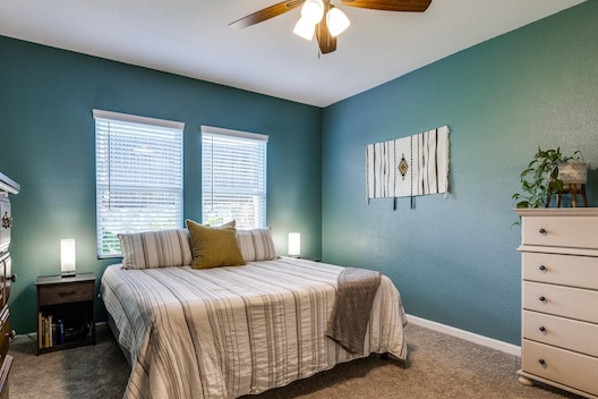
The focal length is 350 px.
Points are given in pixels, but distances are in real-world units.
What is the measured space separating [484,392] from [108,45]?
4.03 meters

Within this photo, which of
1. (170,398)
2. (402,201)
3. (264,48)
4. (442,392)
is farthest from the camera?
(402,201)

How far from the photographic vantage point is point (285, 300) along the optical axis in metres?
2.12

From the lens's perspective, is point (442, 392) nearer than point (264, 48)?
Yes

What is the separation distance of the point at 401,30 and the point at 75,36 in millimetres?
2763

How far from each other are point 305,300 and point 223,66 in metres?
2.58

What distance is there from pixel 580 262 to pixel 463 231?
1.13 meters

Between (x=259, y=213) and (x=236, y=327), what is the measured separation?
2.59 metres

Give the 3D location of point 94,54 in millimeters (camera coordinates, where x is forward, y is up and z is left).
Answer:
(3318, 1391, 1977)

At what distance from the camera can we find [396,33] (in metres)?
2.97

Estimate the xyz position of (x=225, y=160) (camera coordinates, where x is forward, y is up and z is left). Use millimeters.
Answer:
(4168, 466, 884)

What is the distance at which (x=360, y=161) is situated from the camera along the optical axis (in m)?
4.39

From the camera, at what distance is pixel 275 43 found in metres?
3.12

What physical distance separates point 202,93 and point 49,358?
294 cm

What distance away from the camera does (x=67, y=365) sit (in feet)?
8.16

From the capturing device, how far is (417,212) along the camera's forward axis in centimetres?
371

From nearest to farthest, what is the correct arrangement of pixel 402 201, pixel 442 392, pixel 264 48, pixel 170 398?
pixel 170 398
pixel 442 392
pixel 264 48
pixel 402 201

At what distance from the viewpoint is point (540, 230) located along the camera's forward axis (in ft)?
7.67

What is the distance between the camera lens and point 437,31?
2959 millimetres

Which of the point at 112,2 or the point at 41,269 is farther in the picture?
the point at 41,269

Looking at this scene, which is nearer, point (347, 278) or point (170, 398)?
point (170, 398)

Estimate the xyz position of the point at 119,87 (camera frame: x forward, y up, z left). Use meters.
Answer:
(3.47, 1.12, 1.81)

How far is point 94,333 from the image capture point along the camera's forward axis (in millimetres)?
2884
